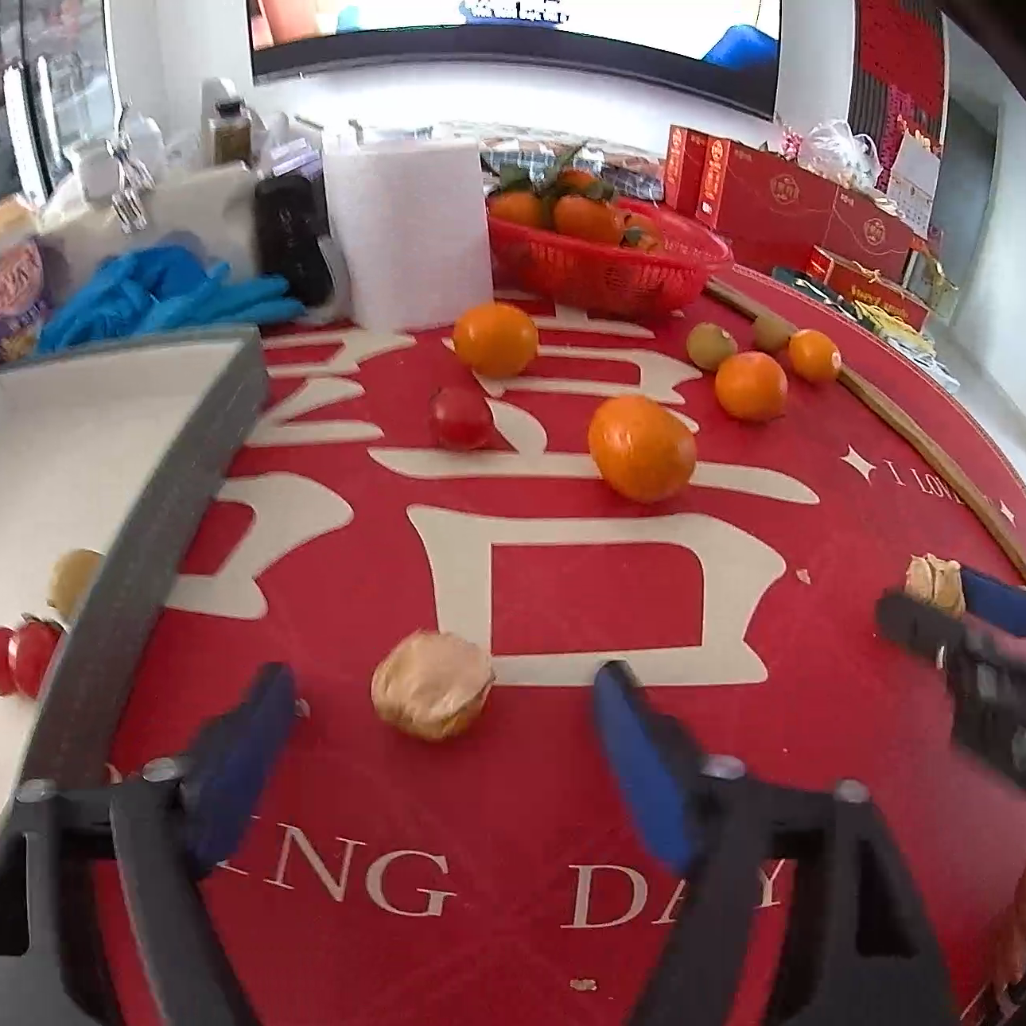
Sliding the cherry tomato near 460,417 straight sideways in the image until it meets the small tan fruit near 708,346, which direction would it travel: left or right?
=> right
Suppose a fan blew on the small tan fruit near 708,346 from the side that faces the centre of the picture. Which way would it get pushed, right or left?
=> right
